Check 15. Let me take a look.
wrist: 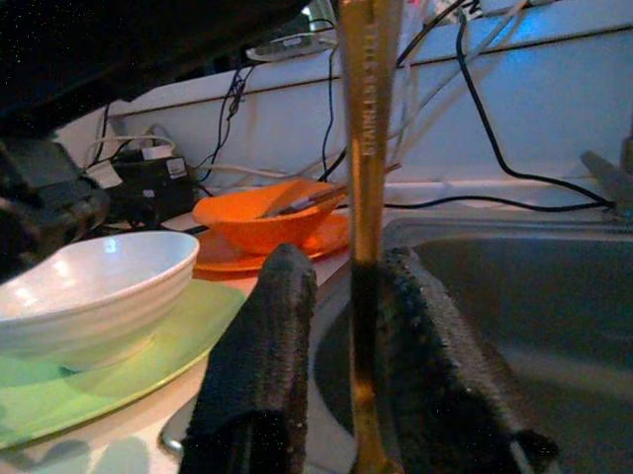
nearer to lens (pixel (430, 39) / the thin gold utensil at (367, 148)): The thin gold utensil at (367, 148).
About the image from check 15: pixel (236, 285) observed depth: 40.1 centimetres.
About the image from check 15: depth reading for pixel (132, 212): 67.6 centimetres.
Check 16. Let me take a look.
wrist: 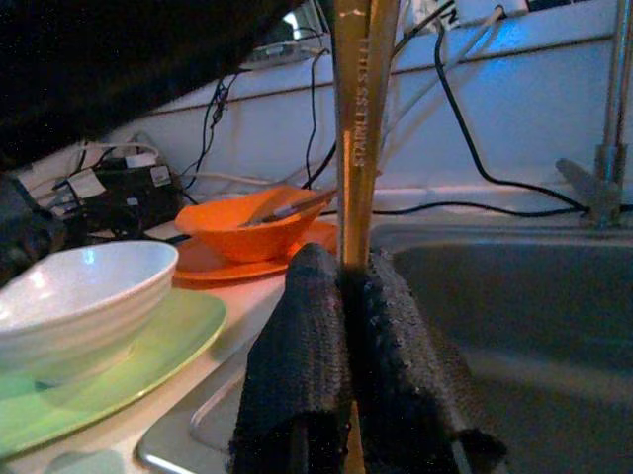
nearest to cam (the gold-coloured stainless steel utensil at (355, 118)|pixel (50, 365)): The gold-coloured stainless steel utensil at (355, 118).
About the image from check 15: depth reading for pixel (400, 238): 47.7 centimetres.
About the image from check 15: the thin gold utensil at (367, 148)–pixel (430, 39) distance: 49.1 centimetres.
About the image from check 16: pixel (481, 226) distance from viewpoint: 48.1 centimetres.
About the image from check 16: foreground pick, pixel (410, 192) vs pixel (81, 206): Pixel (410, 192).
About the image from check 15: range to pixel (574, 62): 43.3 centimetres.
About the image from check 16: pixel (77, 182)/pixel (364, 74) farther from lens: Pixel (77, 182).
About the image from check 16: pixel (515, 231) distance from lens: 45.9 centimetres.
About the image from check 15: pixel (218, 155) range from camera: 75.1 centimetres.
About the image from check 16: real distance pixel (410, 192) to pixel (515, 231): 15.9 centimetres.
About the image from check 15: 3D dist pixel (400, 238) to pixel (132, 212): 46.2 centimetres.
